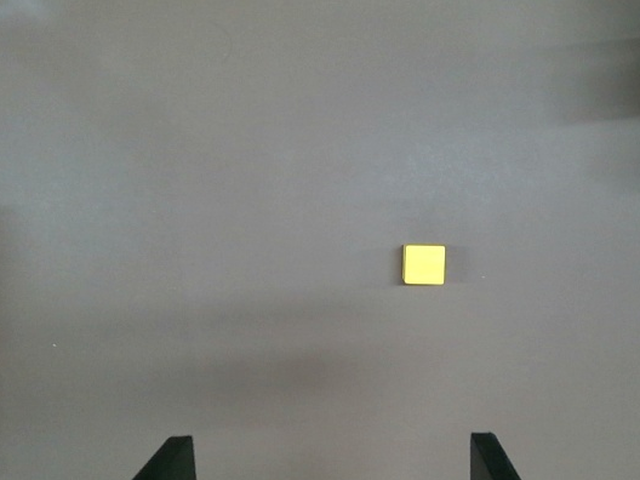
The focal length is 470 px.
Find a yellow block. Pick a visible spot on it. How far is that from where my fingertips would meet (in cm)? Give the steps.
Where the fingertips would meet: at (333, 443), depth ≈ 16.4 cm
Yellow block: at (424, 266), depth ≈ 61.9 cm
Ahead = object depth - fingertip depth = 61.9 - 16.4 = 45.5 cm
Right of the fingertips ≈ 9.0 cm
Down from the fingertips ≈ -6.8 cm
Straight-line distance = √(ahead² + right² + down²) = √(45.5² + 9.0² + (-6.8)²) = 46.9 cm
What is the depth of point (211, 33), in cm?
62.4
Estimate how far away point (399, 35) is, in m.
0.621
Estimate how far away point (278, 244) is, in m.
0.650
